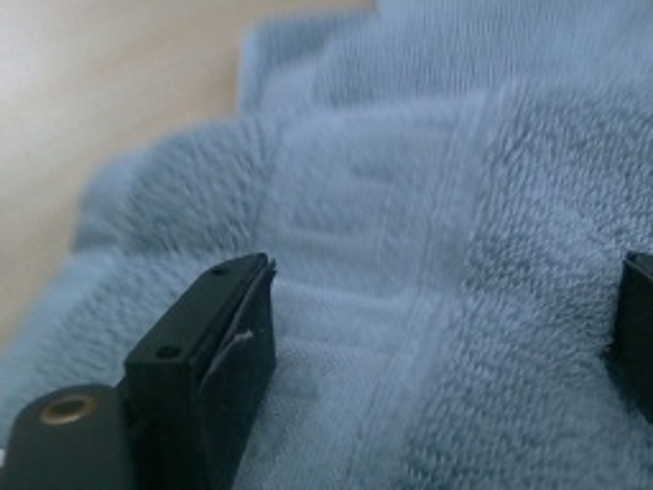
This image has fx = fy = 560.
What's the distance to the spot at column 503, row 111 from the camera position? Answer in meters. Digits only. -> 0.116
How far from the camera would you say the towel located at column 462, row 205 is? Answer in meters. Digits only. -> 0.110
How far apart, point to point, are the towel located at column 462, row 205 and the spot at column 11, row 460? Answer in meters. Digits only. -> 0.084
